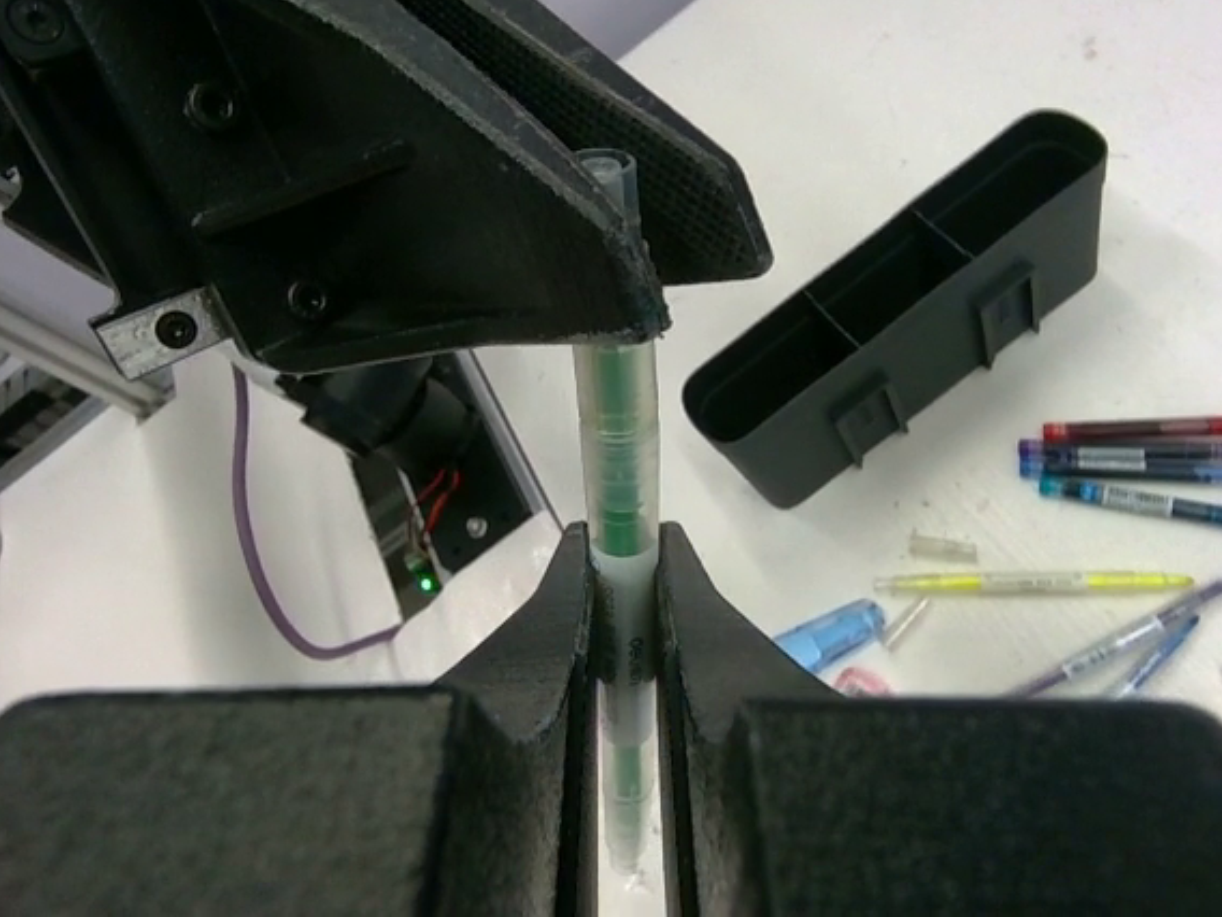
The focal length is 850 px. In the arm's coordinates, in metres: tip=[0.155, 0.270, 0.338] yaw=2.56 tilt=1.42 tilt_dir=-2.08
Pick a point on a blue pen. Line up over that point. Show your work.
Blue pen: at (1156, 659)
Where the gripper would land: (922, 762)
Offset right in the image ~ 0.111 m
Offset up in the image ~ 0.036 m
Image right, in the arm's axes = (cos(yaw), sin(yaw)) = (cos(2.56), sin(2.56)) = (-0.836, 0.549)
Image up, in the arm's axes = (-sin(yaw), cos(yaw)) = (-0.549, -0.836)
Move = offset right * image right + offset up * image up = 0.111 * (-0.836, 0.549) + 0.036 * (-0.549, -0.836) = (-0.113, 0.031) m
Goal = tip + move = (0.155, 0.270) + (-0.113, 0.031) = (0.042, 0.301) m
Distance to move = sqrt((-0.113)**2 + 0.031**2) = 0.117 m
Lined up to begin with (within 0.02 m)? 0.117 >= 0.02, so no
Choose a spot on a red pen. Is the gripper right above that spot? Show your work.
Red pen: at (1210, 422)
Where the gripper would land: (922, 762)
Offset right in the image ~ 0.163 m
Offset up in the image ~ 0.145 m
Image right, in the arm's axes = (cos(yaw), sin(yaw)) = (cos(2.56), sin(2.56)) = (-0.836, 0.549)
Image up, in the arm's axes = (-sin(yaw), cos(yaw)) = (-0.549, -0.836)
Move = offset right * image right + offset up * image up = 0.163 * (-0.836, 0.549) + 0.145 * (-0.549, -0.836) = (-0.216, -0.032) m
Goal = tip + move = (0.155, 0.270) + (-0.216, -0.032) = (-0.061, 0.238) m
Distance to move = sqrt((-0.216)**2 + (-0.032)**2) = 0.218 m
Lined up (within 0.02 m)? 0.218 >= 0.02, so no
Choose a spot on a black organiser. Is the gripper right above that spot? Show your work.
Black organiser: at (964, 272)
Where the gripper would land: (922, 762)
Offset right in the image ~ 0.068 m
Offset up in the image ~ 0.201 m
Image right, in the arm's axes = (cos(yaw), sin(yaw)) = (cos(2.56), sin(2.56)) = (-0.836, 0.549)
Image up, in the arm's axes = (-sin(yaw), cos(yaw)) = (-0.549, -0.836)
Move = offset right * image right + offset up * image up = 0.068 * (-0.836, 0.549) + 0.201 * (-0.549, -0.836) = (-0.167, -0.131) m
Goal = tip + move = (0.155, 0.270) + (-0.167, -0.131) = (-0.012, 0.139) m
Distance to move = sqrt((-0.167)**2 + (-0.131)**2) = 0.212 m
Lined up (within 0.02 m)? 0.212 >= 0.02, so no
